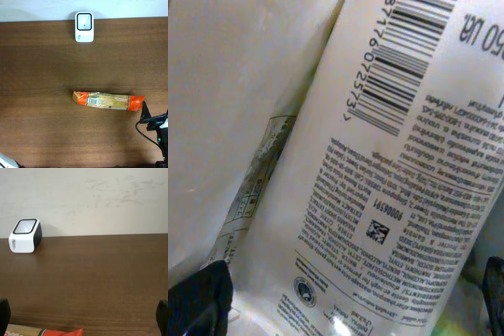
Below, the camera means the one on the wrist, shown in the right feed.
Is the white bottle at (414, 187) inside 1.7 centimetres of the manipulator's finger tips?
No

